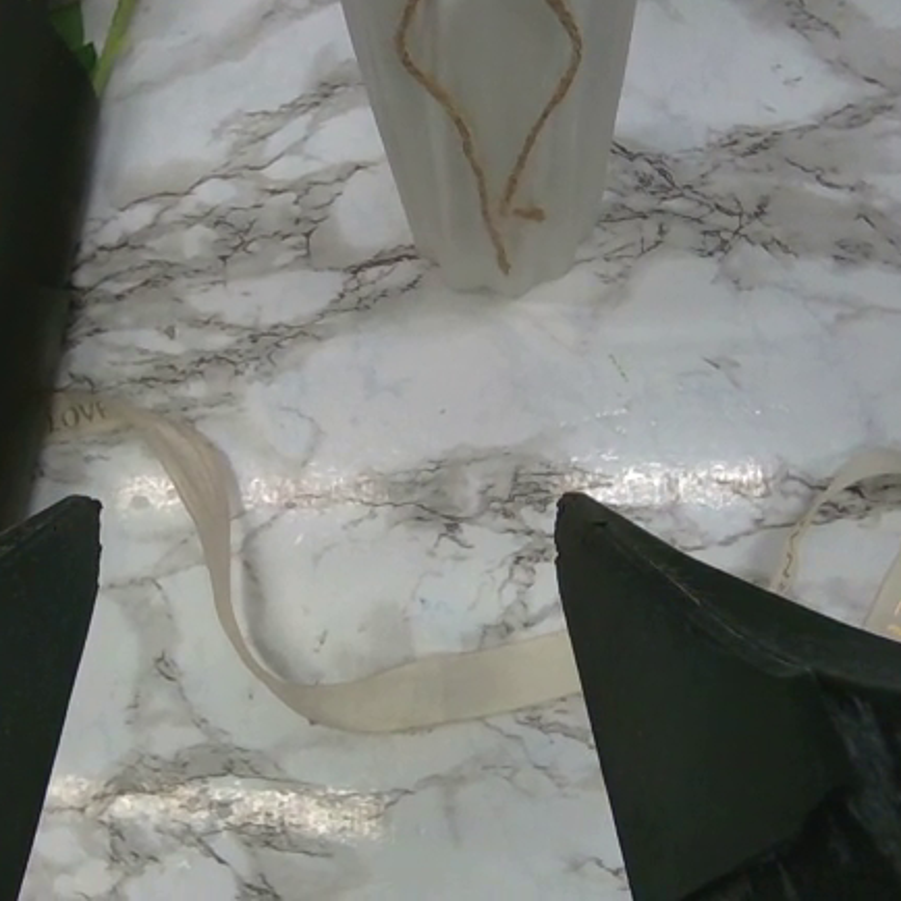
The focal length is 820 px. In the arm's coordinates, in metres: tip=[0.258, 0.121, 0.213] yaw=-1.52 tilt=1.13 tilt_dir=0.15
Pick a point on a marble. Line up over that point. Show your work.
Marble: pixel (787, 299)
Where the gripper would land: (439, 571)
Offset right in the image ≈ 0.149 m
Offset up in the image ≈ 0.107 m
Image right, in the arm's axes = (cos(yaw), sin(yaw)) = (cos(-1.52), sin(-1.52)) = (0.051, -0.999)
Image up, in the arm's axes = (-sin(yaw), cos(yaw)) = (0.999, 0.051)
Move = offset right × image right + offset up × image up = 0.149 × (0.051, -0.999) + 0.107 × (0.999, 0.051) = (0.114, -0.143) m
New position = tip + move = (0.258, 0.121) + (0.114, -0.143) = (0.372, -0.022) m
Distance to move = √(0.114² + (-0.143)²) = 0.183 m
Already lined up (within 0.02 m)? 0.183 ≥ 0.02, so no
